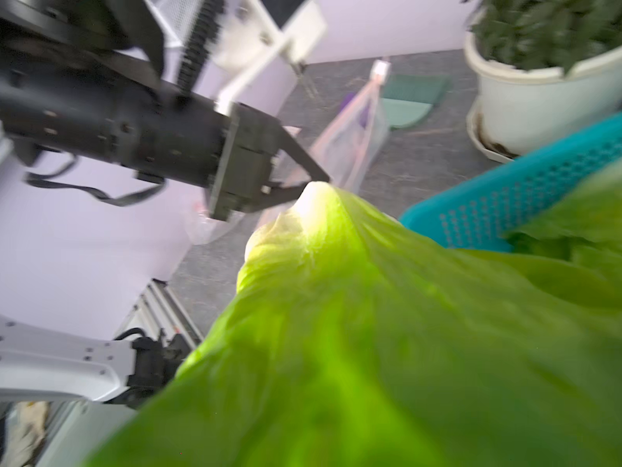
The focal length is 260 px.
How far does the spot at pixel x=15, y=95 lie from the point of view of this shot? ~9.9 cm
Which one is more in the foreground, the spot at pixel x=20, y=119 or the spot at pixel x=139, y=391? the spot at pixel x=20, y=119
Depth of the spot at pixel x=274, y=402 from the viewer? ~6.5 cm
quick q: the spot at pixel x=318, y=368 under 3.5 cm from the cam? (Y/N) N
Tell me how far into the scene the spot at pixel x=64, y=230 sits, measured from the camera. ~50.9 cm
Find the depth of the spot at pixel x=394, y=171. ~46.8 cm
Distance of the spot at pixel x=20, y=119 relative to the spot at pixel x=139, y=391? ~38.5 cm
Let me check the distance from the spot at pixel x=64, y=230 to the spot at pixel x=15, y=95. ~56.9 cm
